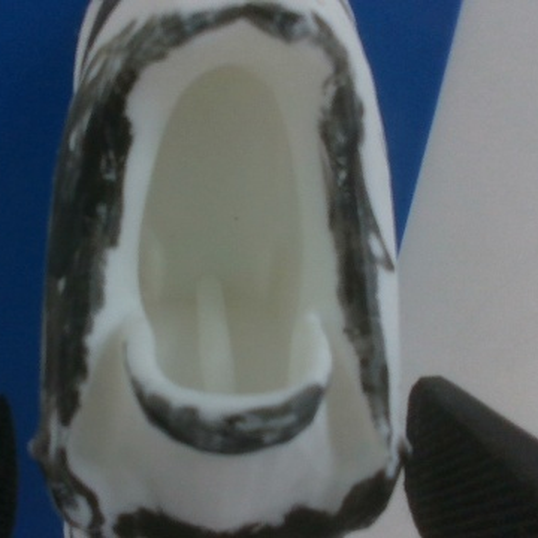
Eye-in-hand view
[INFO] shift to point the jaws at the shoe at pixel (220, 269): 1 millimetre left and 34 millimetres up
